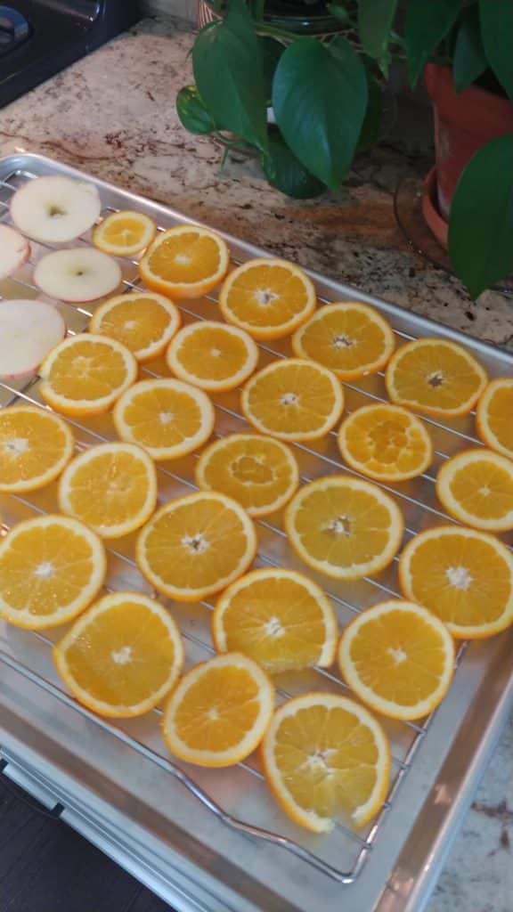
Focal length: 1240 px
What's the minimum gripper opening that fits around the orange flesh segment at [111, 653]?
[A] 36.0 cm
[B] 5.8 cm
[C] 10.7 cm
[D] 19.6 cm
B
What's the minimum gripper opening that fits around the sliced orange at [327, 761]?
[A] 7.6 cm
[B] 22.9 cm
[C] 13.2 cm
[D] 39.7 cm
A
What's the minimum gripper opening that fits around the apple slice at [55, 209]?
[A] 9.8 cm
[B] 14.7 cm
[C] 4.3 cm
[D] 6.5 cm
D
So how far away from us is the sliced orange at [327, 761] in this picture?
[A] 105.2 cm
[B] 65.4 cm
B
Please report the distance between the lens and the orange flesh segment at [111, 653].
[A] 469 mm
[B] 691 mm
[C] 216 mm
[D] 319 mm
B
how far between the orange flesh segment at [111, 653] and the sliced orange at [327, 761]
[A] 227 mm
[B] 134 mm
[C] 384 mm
B
